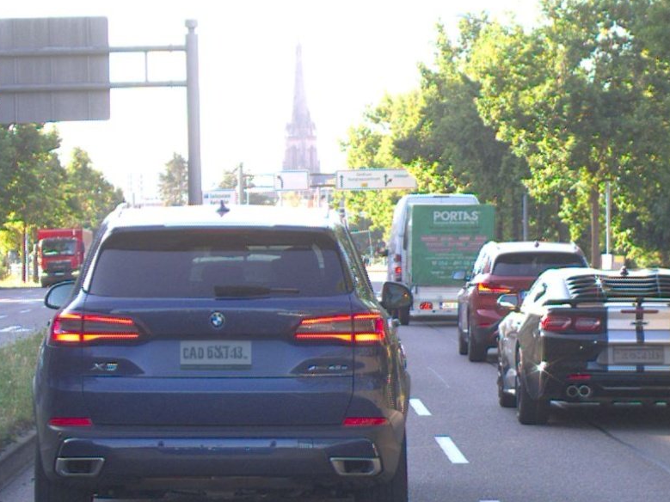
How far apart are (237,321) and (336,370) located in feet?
1.78

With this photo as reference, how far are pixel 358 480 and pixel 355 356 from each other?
0.61m

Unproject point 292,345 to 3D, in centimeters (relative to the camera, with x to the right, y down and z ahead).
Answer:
(-20, 46, 1434)

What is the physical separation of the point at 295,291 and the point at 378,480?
108 centimetres

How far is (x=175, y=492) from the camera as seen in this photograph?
1439 centimetres

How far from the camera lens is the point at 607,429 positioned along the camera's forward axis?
81.5 feet

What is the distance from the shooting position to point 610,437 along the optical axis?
77.6 feet

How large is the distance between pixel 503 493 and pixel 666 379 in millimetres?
5791

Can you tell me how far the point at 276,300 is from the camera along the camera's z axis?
14.3m

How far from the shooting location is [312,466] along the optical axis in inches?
562

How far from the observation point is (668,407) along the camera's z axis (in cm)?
2450

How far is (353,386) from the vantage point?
14.4 meters

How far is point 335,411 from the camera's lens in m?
14.3

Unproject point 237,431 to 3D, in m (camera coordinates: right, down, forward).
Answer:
(-0.47, 0.87, 14.28)

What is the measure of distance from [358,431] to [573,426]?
10.7 meters

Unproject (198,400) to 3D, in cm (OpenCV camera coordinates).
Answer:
(-66, 72, 1426)

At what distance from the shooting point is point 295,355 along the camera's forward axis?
47.0 feet
